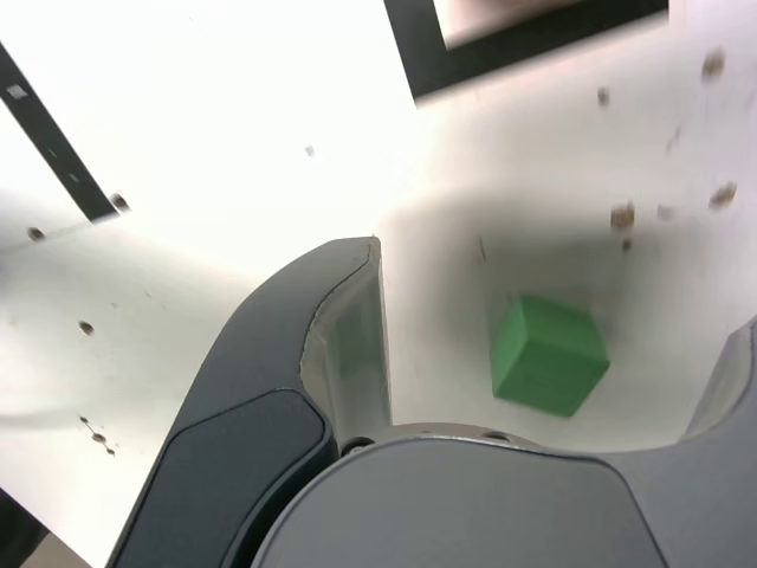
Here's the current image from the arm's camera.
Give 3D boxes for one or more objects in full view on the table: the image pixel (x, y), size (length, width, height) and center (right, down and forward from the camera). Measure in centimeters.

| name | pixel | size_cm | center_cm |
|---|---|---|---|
| green cube | [548, 356] | [4.2, 3.9, 3.8] | [8.2, 3.3, 23.1] |

